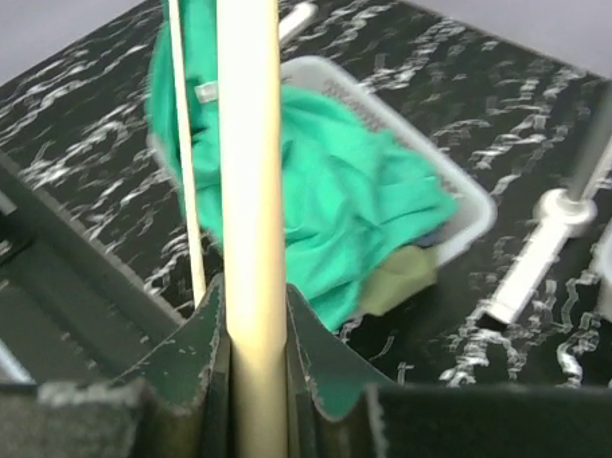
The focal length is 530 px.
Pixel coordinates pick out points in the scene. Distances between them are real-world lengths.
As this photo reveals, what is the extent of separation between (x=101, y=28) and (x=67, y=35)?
0.206 ft

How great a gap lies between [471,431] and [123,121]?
842 millimetres

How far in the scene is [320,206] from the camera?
1.529ft

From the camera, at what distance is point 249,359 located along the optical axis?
0.310 feet

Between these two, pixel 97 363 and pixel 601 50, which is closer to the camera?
pixel 97 363

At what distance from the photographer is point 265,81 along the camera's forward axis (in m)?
0.096

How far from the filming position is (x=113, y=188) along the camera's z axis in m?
0.722

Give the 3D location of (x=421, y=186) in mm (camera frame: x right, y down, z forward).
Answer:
(114, -43, 533)

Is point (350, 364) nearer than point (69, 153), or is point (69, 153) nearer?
point (350, 364)

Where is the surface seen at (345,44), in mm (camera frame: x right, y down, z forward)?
(65, -314, 901)

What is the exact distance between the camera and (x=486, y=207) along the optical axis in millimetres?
560

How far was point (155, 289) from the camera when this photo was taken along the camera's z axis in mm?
628

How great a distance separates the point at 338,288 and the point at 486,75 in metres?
0.549

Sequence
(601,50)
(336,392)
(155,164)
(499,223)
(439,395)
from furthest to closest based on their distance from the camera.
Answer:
(601,50)
(155,164)
(499,223)
(336,392)
(439,395)

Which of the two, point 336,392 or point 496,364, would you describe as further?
point 496,364

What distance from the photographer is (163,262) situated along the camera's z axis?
65.0 centimetres

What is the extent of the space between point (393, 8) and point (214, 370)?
991mm

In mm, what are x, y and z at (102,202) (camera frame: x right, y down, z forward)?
(-281, -37, 707)

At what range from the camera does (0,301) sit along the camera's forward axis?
61.3 cm

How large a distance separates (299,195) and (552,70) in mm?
582

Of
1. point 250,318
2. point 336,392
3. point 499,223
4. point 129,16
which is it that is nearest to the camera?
point 336,392

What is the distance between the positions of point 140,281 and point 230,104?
0.579 metres

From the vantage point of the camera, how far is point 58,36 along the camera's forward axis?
3.071ft
